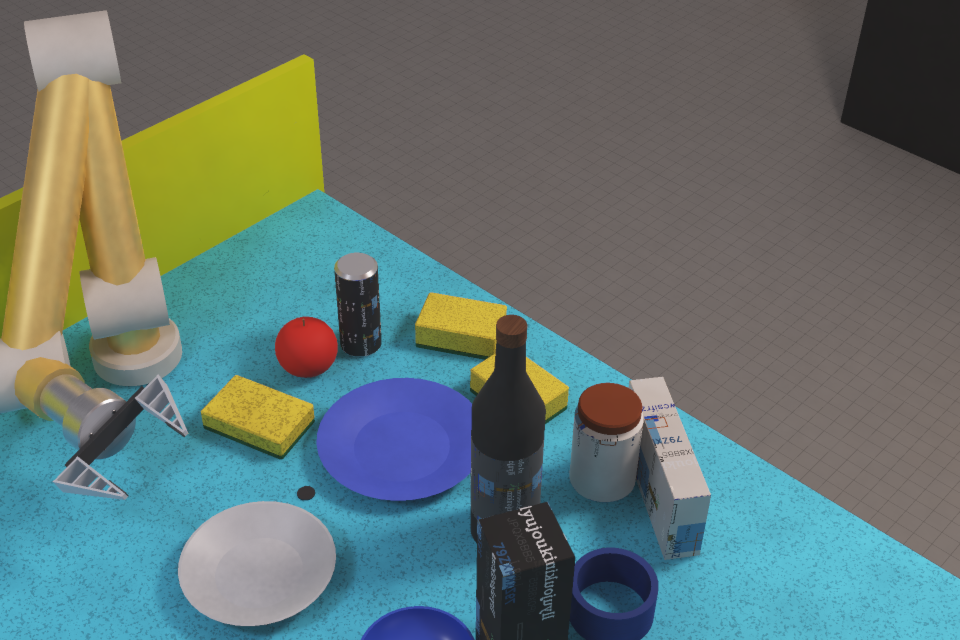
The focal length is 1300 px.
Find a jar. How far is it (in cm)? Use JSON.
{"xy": [606, 442], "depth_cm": 140.4}
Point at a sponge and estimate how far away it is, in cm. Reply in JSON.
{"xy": [258, 417], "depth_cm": 153.0}
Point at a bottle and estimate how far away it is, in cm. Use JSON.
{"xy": [506, 431], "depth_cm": 129.4}
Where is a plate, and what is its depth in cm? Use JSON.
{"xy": [397, 439], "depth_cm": 154.1}
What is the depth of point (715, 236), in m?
3.203
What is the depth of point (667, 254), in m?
3.147
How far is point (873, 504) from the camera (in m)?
2.554
